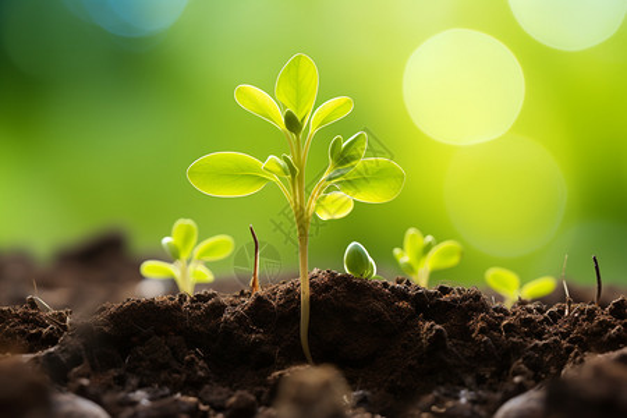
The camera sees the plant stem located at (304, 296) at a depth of twenty-two centimetres.
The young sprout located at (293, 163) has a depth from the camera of twenty-three centimetres.
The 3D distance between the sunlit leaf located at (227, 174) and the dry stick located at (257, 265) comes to three centimetres.
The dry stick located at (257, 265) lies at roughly twenty-five centimetres from the camera.
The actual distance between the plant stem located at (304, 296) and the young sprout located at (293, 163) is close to four centimetres.
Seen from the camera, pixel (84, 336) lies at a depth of twenty-two centimetres.
